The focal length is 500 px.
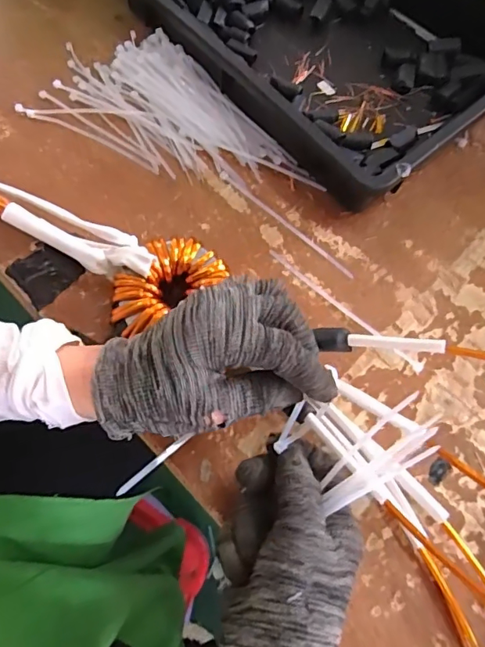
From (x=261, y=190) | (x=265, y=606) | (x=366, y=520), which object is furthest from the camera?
(x=261, y=190)

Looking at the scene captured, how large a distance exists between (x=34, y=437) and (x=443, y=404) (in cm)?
39.4

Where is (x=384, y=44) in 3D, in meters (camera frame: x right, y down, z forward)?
(0.144, -0.285, 0.487)

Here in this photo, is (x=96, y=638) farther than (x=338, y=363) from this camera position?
Yes

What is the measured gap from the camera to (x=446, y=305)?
0.401m

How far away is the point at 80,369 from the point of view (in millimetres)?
286

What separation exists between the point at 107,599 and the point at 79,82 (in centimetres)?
48.0

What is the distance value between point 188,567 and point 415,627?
2.254 ft

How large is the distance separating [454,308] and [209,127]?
0.259m

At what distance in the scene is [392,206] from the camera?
43.2 centimetres

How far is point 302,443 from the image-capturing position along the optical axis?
1.043ft

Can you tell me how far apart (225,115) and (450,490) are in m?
0.350

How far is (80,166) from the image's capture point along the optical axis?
435 millimetres

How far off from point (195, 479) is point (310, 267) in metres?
0.186

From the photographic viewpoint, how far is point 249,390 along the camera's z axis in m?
0.277

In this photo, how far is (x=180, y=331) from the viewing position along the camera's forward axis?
25.9cm

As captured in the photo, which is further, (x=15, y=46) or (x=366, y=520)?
(x=15, y=46)

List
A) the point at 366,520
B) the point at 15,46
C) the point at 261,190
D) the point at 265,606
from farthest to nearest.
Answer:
the point at 15,46 > the point at 261,190 > the point at 366,520 > the point at 265,606

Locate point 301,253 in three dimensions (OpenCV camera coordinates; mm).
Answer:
(49, -60, 413)

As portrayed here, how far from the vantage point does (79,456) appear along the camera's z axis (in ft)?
1.700

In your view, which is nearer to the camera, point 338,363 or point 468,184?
point 338,363

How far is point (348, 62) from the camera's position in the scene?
19.06 inches

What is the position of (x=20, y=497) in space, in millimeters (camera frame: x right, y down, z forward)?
(-194, 149, 440)
